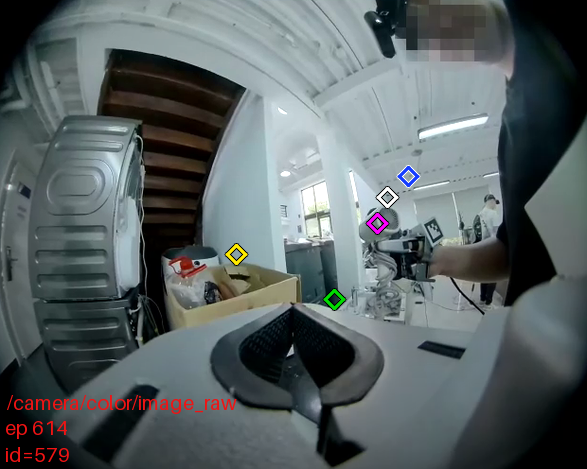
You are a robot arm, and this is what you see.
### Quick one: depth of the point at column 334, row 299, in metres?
Approx. 1.58 m

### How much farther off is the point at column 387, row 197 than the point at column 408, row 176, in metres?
Approx. 1.43 m

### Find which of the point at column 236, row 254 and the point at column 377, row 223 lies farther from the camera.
The point at column 236, row 254

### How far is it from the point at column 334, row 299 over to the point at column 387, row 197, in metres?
Approx. 5.25 m

